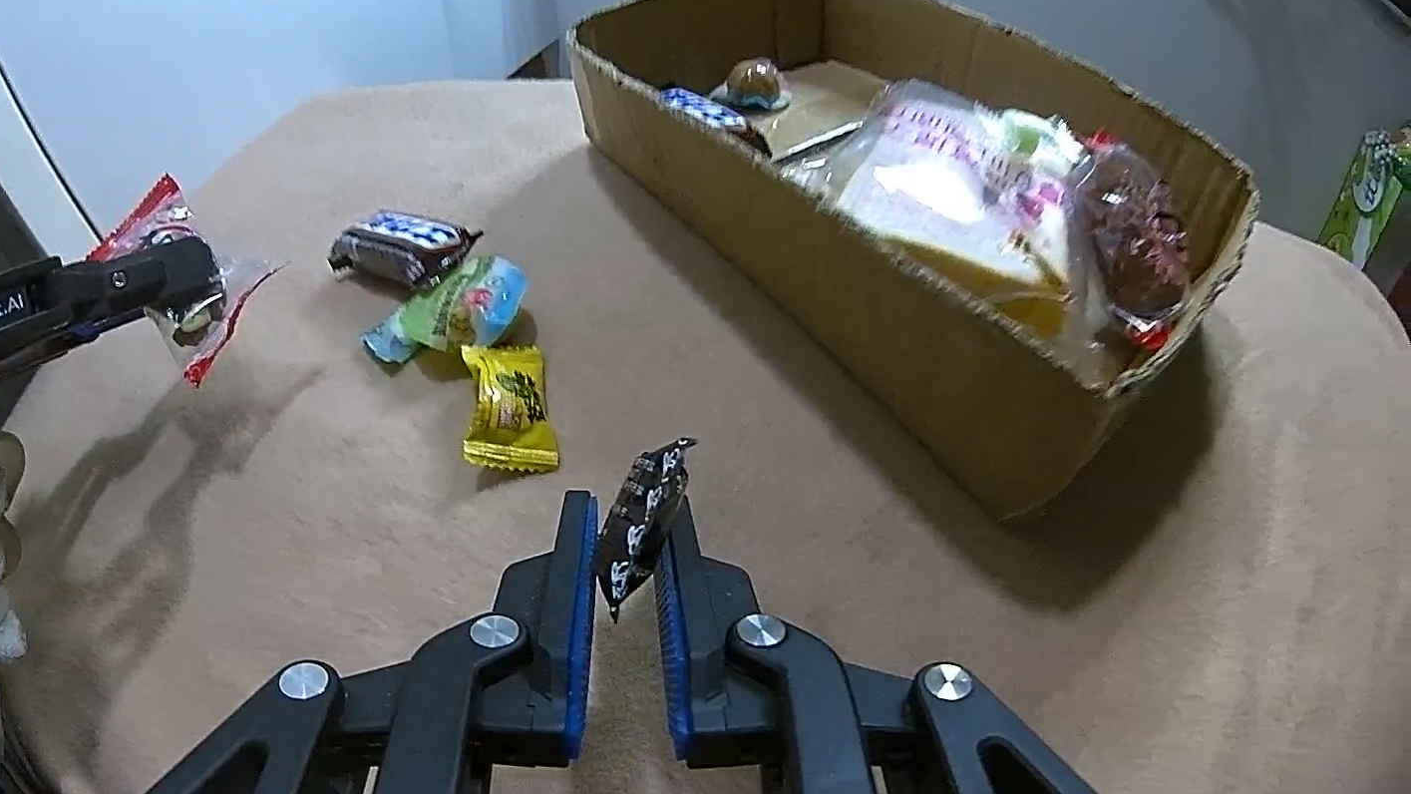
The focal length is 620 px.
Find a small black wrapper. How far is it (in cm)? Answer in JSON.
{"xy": [644, 525], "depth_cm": 10.4}
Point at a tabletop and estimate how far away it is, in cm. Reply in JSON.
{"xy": [904, 607], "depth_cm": 13.2}
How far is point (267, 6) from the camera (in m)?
0.382
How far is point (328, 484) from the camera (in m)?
0.182
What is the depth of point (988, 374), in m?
0.115
